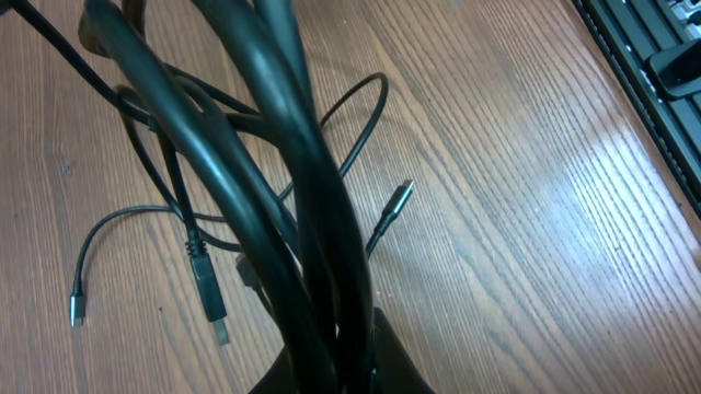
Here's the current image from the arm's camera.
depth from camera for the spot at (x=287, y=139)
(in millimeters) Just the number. 56
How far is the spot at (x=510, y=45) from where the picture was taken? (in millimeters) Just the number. 361
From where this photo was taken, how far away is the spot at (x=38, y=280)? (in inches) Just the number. 14
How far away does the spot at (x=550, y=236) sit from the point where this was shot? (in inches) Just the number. 12
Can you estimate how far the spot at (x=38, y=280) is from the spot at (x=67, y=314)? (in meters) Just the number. 0.05
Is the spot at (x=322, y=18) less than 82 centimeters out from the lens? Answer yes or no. yes
